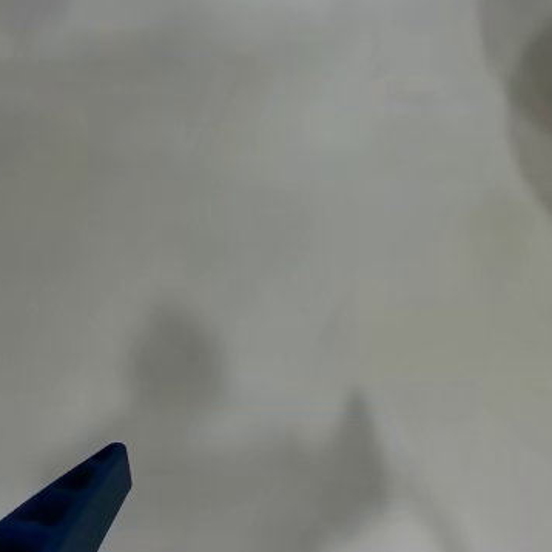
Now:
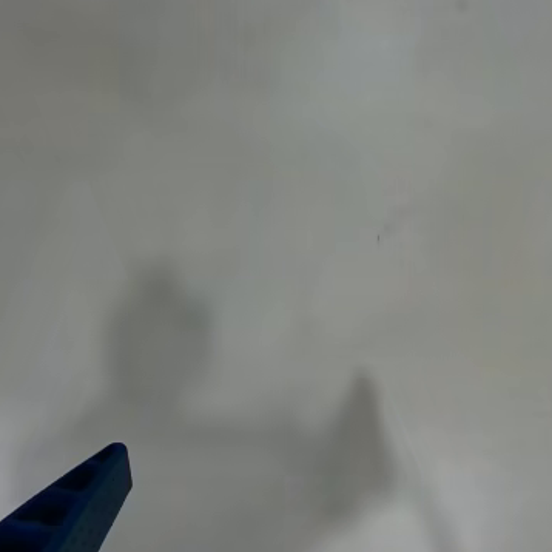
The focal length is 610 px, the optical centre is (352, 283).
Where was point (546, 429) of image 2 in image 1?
[495, 494]
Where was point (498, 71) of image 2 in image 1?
[438, 156]
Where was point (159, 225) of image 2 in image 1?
[128, 323]
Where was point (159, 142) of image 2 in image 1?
[125, 245]
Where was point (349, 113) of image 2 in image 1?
[299, 205]
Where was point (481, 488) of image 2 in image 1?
out of view
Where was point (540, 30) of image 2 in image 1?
[475, 113]
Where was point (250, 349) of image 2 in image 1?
[215, 435]
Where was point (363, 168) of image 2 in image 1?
[314, 257]
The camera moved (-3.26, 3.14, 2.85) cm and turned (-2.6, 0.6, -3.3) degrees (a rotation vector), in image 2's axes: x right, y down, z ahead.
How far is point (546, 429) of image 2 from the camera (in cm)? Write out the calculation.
In image 1: (495, 494)
Lens distortion: small
Without the rotation = (495, 494) rotated by (2.6, -0.6, 3.3) degrees = (475, 471)
Shift in x = 475 - 546 = -71 px
Pixels from centre = 475 - 352 = 123 px
Depth = (focal length * move right - pixels from centre * move ahead) / shift = (610 * (-3.26) - 123 * 2.85) / (-71) = (-1988.6 - 350.55) / (-71) = -2339.15 / (-71) = 32.9 cm
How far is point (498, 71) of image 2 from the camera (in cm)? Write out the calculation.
In image 1: (438, 156)
Lens distortion: small
Without the rotation = (438, 156) rotated by (2.6, -0.6, 3.3) degrees = (440, 132)
Shift in y = 132 - 71 = 61 px
Pixels from centre = 132 - 283 = -151 px
Depth = (focal length * move down - pixels from centre * move ahead) / shift = (610 * 3.14 - (-151) * 2.85) / 61 = (1915.4 - (-430.35)) / 61 = 2345.75 / 61 = 38.5 cm
